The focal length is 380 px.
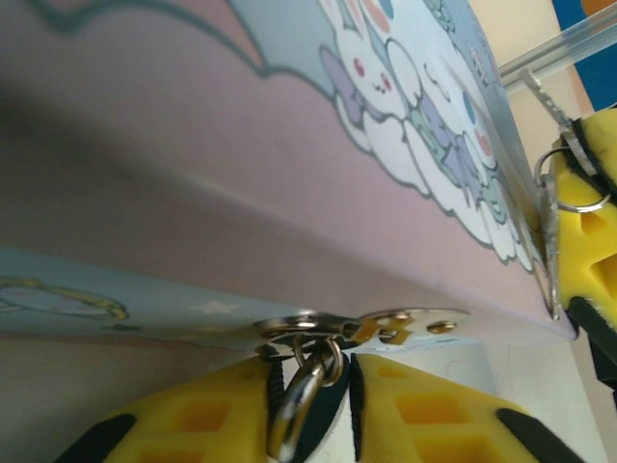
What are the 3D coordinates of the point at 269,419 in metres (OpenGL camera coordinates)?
(-0.007, -0.035, -0.070)

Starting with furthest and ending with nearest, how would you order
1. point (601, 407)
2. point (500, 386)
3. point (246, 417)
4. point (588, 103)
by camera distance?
1. point (588, 103)
2. point (601, 407)
3. point (500, 386)
4. point (246, 417)

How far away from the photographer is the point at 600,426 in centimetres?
48.6

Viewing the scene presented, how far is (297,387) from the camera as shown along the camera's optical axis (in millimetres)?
67

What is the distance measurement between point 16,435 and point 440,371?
0.598ft

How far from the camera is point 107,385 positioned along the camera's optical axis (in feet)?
0.26

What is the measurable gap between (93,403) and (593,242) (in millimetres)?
111

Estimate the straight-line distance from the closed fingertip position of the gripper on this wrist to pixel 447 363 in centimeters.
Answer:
14.2

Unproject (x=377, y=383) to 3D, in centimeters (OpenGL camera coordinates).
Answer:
(1.3, -3.0, -7.4)

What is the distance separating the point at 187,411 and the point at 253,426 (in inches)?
0.62

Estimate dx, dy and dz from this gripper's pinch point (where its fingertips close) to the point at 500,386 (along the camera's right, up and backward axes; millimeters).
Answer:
(132, -73, -167)

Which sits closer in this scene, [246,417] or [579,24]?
[246,417]

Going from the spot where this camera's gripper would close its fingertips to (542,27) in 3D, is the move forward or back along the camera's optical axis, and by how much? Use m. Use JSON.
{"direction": "forward", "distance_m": 0.506}

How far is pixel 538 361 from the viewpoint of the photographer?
360 mm

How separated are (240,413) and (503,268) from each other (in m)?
0.05

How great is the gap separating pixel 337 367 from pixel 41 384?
5.6 centimetres

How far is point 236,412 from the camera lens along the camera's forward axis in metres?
0.06

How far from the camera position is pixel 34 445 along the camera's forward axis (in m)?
0.07

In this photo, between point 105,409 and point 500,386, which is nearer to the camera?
point 105,409

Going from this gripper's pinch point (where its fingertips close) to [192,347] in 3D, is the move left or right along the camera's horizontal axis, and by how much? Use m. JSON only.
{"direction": "left", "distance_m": 0.032}

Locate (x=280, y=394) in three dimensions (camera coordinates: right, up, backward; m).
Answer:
(-0.007, -0.037, -0.085)

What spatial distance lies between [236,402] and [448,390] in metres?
0.04

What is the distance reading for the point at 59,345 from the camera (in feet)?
0.25

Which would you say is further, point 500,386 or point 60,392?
point 500,386

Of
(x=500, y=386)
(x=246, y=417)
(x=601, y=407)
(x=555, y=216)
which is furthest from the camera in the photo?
(x=601, y=407)

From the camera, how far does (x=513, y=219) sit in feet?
0.25

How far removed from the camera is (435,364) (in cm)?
19.6
